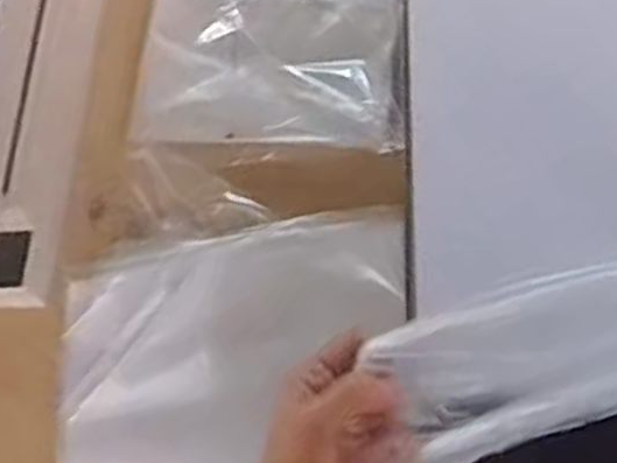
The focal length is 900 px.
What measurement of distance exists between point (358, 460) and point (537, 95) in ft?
1.480

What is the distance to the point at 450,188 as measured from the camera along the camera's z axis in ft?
2.788

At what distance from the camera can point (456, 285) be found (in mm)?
856

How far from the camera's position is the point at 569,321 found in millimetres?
476

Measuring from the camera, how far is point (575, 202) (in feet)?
2.693

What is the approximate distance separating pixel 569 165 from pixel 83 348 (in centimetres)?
44.2

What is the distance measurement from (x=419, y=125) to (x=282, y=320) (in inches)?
9.67

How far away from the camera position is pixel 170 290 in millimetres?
715

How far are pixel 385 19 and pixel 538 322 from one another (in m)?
0.388

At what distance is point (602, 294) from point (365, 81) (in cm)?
35.1

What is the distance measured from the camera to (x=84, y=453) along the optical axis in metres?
0.688

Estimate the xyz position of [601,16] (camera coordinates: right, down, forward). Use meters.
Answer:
(0.255, -0.186, 0.745)

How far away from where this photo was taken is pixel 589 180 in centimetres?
80.9

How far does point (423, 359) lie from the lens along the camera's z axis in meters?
0.481

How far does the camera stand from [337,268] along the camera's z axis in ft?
2.317

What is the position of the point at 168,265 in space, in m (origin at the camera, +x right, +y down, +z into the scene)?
(-0.104, 0.023, 0.723)

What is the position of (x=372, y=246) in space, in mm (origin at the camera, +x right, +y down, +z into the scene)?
(52, 10, 702)

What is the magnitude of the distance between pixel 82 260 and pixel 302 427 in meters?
0.349
